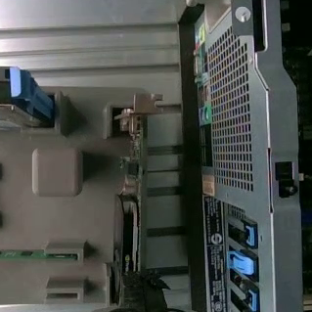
The gpu at (131, 206) sits 297 mm from the camera.
Seen from the camera, the spot at pixel (217, 146) lies at a depth of 313 mm.
Looking through the camera, the spot at pixel (244, 158) is about 257 mm away.
The depth of the spot at pixel (193, 29) is 362 mm.
The real-world distance between the spot at pixel (146, 98) and the gpu at (131, 206) is approximately 90 mm.
The distance from the camera to the spot at pixel (146, 98) is 251 mm.
From the viewpoint of this photo, the spot at pixel (215, 246) is 366 mm away.
Looking through the camera, the spot at pixel (176, 131) is about 380 mm away.
